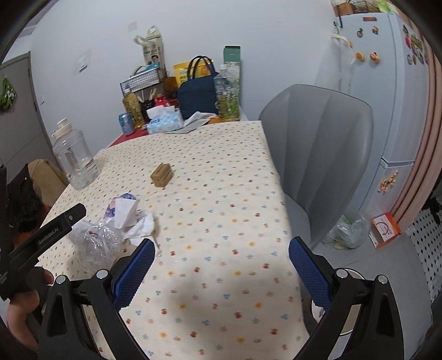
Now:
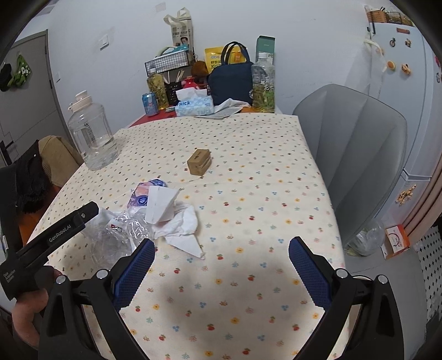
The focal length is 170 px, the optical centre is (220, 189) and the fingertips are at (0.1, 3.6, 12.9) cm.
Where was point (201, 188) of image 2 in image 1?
[162, 198]
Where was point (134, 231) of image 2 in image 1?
[106, 235]
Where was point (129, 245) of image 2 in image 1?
[103, 247]
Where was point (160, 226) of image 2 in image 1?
[126, 230]
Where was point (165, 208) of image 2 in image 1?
[126, 215]
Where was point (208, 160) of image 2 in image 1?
[169, 173]
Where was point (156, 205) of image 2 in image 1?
[120, 213]
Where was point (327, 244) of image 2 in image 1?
[271, 238]
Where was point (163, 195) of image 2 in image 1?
[125, 205]
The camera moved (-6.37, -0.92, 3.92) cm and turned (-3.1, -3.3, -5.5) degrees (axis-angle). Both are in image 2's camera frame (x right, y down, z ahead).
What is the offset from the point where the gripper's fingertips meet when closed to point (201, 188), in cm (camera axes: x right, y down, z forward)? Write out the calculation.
Same point in image 1: (162, 198)
Lens distortion: too large to triangulate
Depth: about 29.3 cm
Right of the camera = (x - centre x) * depth / focal length = (201 - 220) * 29.3 / 170 = -3.3 cm
Down from the camera = (y - centre y) * depth / focal length = (188 - 189) * 29.3 / 170 = -0.2 cm
Offset = (right, down, depth) - fingertips = (-3.3, -0.2, 29.3) - (0.1, 3.6, 12.9) = (-3.4, -3.8, 16.4) cm
Between the fingers? no
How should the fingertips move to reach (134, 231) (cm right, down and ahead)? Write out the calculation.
Same point in image 1: (106, 235)
Lens distortion: too large to triangulate
Depth: about 19.2 cm
Right of the camera: about -10.9 cm
Down from the camera: about 5.2 cm
Offset = (right, down, depth) - fingertips = (-10.9, 5.2, 19.2) - (0.1, 3.6, 12.9) = (-11.0, 1.6, 6.3) cm
Between the fingers? no
